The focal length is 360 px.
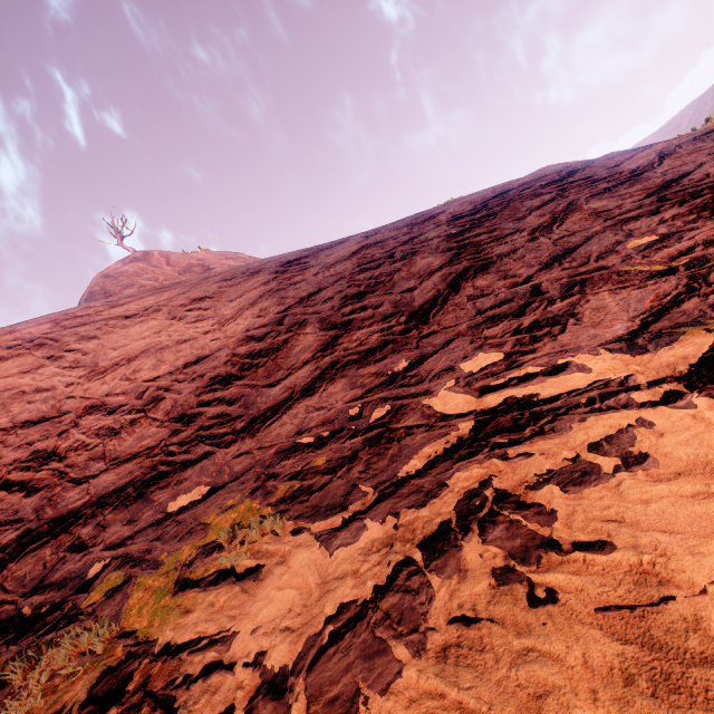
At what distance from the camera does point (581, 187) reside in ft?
25.5

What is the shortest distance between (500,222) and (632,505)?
726 cm

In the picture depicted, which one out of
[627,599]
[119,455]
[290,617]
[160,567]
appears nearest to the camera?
[627,599]

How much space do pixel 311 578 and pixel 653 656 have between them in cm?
159

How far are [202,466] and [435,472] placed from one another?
10.6 ft

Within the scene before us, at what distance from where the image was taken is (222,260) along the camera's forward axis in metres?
27.2

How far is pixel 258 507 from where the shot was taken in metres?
3.31

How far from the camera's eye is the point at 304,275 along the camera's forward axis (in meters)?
9.41

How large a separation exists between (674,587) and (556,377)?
205 cm

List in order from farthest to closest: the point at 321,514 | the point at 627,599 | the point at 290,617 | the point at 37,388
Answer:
1. the point at 37,388
2. the point at 321,514
3. the point at 290,617
4. the point at 627,599

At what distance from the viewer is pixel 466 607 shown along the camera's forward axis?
1.53 m

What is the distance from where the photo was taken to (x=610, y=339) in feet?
11.0

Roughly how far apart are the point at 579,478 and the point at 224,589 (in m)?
2.36

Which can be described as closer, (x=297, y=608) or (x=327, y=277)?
(x=297, y=608)

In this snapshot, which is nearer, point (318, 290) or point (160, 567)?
point (160, 567)

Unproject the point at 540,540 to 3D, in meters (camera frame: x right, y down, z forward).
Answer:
(0.88, 0.88, 1.71)

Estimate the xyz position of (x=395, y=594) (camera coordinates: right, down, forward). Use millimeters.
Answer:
(191, 1178, 1774)

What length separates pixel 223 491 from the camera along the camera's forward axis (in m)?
3.87

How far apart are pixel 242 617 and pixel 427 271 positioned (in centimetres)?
620

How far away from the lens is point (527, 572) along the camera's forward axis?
5.21 feet

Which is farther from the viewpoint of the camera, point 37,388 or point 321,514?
point 37,388

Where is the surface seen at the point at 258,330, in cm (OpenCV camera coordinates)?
(-213, -57, 770)

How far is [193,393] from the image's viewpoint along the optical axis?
6441 mm
